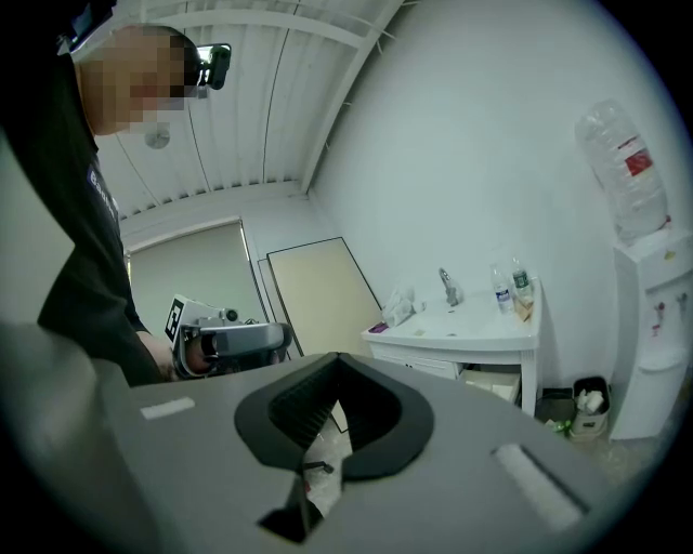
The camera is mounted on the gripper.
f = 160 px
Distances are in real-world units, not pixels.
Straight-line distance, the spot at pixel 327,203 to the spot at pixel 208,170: one hundred forty-seven centimetres.
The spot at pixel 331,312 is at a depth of one hundred forty-nine centimetres.
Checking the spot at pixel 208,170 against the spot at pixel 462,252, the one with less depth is the spot at pixel 462,252.
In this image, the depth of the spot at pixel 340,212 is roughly one hundred eighty centimetres.
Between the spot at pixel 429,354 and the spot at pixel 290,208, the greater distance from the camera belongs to the spot at pixel 290,208.
